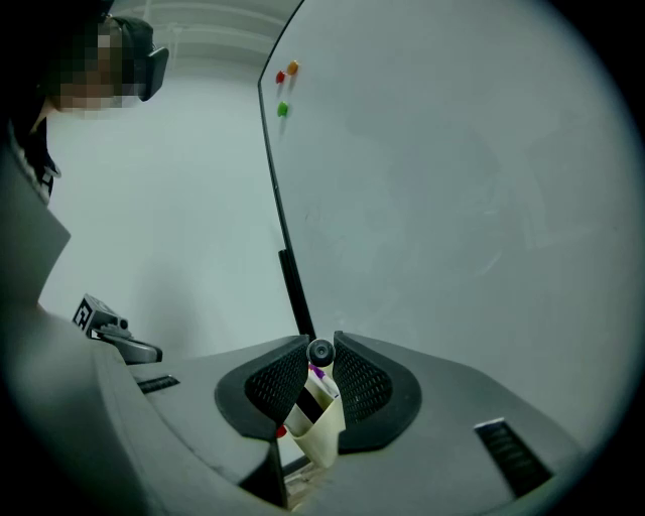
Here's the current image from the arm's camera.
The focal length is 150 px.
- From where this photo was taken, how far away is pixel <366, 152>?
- The z-distance from the camera to pixel <366, 152> is 10.5 centimeters.
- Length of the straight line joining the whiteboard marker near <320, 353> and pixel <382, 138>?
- The actual distance between the whiteboard marker near <320, 353> and pixel <382, 138> is close to 16.1 centimeters.
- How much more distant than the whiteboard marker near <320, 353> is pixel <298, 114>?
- The distance from the camera to pixel <298, 114> exceeds that to the whiteboard marker near <320, 353> by 7.0 centimeters.
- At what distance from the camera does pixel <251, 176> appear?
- From the look of it, pixel <251, 176> is 70.2 centimeters from the camera.
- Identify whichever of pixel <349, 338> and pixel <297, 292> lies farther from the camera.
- Checking pixel <349, 338> against pixel <297, 292>, the farther from the camera turns out to be pixel <297, 292>.
